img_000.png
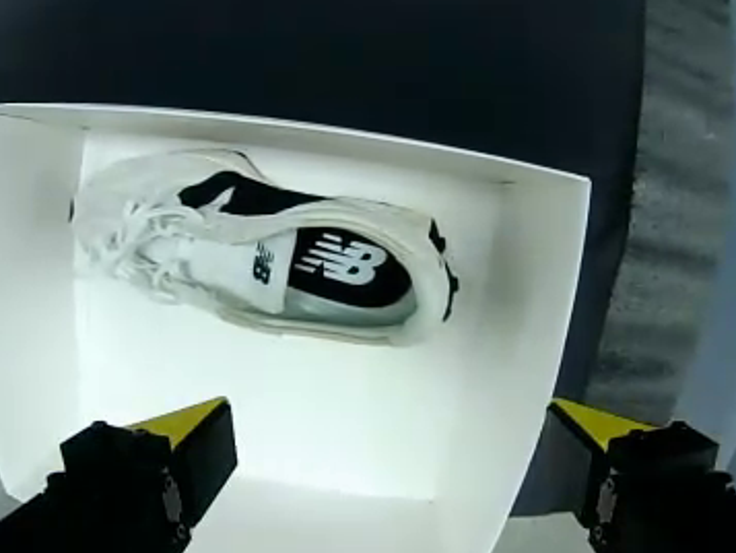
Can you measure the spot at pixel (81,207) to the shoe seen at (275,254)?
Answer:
Roughly 17.2cm in a straight line.
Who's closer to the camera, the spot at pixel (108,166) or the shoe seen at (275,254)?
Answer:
It looks like the shoe seen at (275,254) is nearer.
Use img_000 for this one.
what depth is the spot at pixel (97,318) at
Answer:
About 35.1cm from the camera.
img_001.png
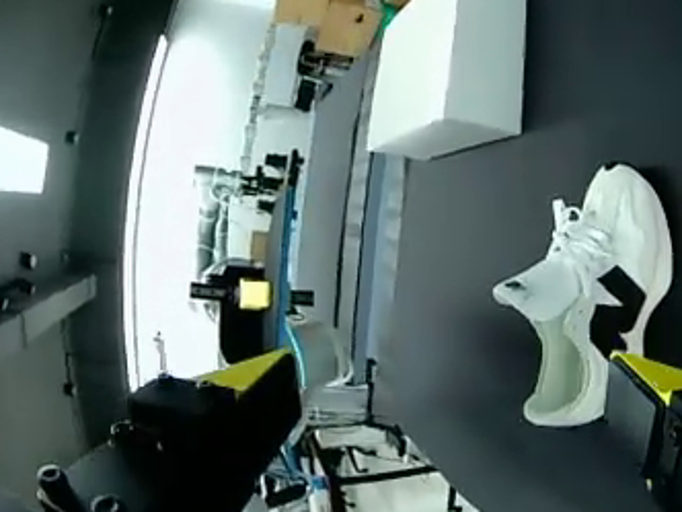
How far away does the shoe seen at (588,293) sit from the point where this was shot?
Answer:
35.8cm from the camera.
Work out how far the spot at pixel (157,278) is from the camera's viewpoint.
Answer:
Around 460.4cm.
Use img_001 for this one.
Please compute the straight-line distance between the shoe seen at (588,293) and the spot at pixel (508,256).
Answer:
My estimate is 28.4cm.
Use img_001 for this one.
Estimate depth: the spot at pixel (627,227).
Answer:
I'd say 35.1cm.
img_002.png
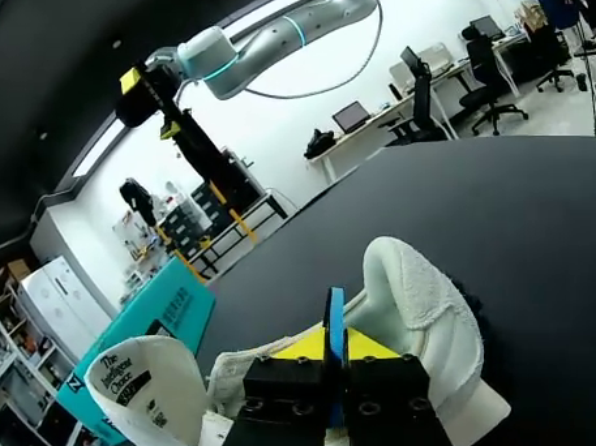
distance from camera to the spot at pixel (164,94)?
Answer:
Around 39.6cm.
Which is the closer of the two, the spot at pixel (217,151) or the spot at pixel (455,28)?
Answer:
The spot at pixel (217,151) sits closer.
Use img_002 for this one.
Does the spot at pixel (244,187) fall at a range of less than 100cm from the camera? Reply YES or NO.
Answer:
NO
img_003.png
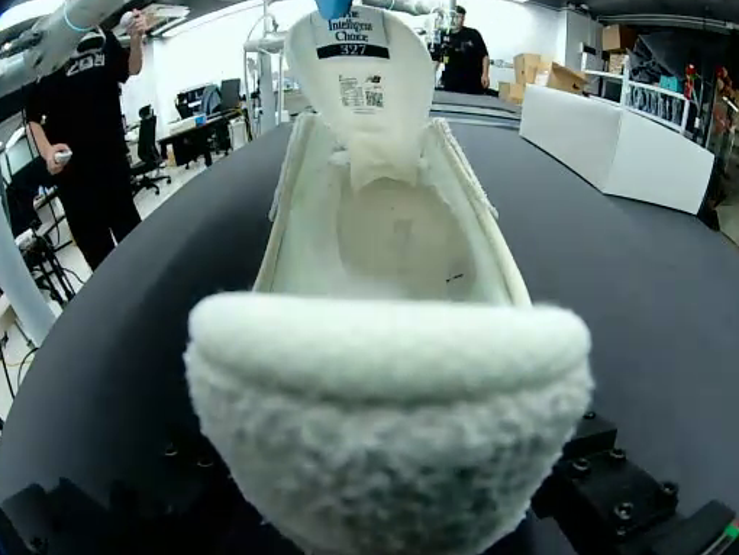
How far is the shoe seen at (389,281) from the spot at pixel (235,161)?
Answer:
That's roughly 48.8cm.
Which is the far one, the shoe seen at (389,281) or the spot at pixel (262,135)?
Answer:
the spot at pixel (262,135)
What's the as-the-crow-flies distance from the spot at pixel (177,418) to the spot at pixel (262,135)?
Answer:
About 76.7cm, straight-line.
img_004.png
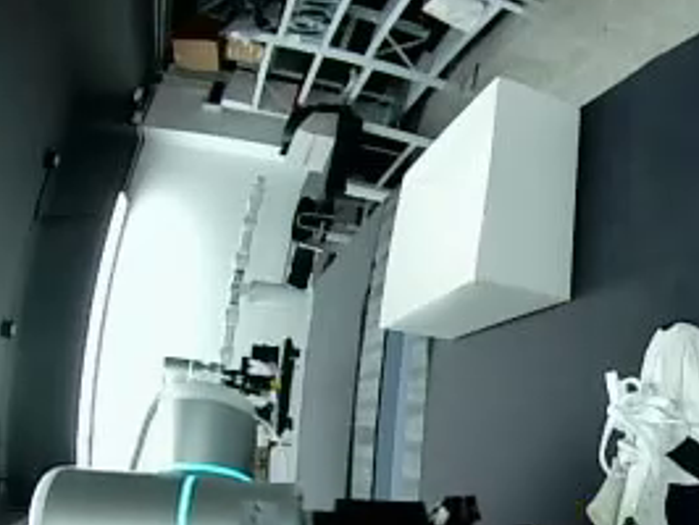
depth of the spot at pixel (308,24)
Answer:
I'd estimate 386.1cm.
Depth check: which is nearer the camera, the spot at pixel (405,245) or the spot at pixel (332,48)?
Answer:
The spot at pixel (405,245) is the nearer one.
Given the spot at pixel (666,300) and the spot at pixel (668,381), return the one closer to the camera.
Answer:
The spot at pixel (668,381) is closest.
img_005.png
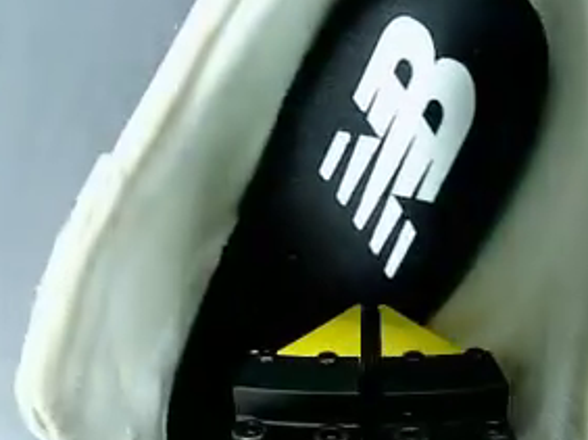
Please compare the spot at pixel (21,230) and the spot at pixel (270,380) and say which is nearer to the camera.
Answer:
The spot at pixel (270,380), I think.
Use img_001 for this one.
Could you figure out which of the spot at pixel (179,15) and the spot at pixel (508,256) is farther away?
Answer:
The spot at pixel (179,15), I'd say.
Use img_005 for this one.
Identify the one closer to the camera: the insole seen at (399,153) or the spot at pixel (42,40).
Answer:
Should be the insole seen at (399,153).
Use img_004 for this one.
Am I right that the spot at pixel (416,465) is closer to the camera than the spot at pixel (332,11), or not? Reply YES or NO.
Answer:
YES
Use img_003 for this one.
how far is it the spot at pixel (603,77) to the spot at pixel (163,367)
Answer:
Roughly 529.6cm.
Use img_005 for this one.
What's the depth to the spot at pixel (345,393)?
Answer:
About 7.8cm from the camera.
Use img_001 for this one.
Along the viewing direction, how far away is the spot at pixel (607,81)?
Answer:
I'd estimate 43.0cm.
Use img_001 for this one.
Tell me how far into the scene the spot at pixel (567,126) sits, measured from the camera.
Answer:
Approximately 50.5cm.
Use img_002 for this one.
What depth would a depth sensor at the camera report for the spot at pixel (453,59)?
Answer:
About 285.6cm.
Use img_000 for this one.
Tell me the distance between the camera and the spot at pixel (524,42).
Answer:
The camera is 29.6cm from the spot at pixel (524,42).
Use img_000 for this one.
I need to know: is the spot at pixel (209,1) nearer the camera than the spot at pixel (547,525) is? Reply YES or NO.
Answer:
YES
